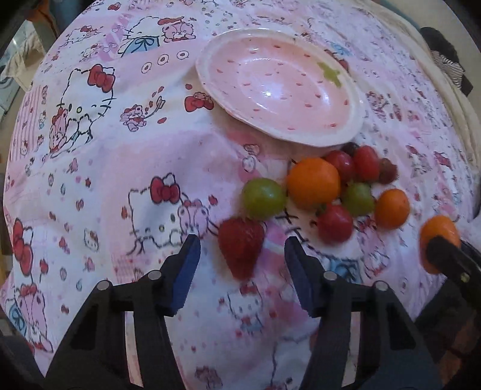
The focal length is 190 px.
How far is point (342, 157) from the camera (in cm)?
15.3
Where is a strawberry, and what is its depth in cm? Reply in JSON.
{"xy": [241, 237], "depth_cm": 11.1}
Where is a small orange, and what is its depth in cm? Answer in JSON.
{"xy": [391, 211], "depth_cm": 13.5}
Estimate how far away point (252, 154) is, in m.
0.151
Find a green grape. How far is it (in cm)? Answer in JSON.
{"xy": [263, 196], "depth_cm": 13.1}
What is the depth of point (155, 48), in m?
0.158
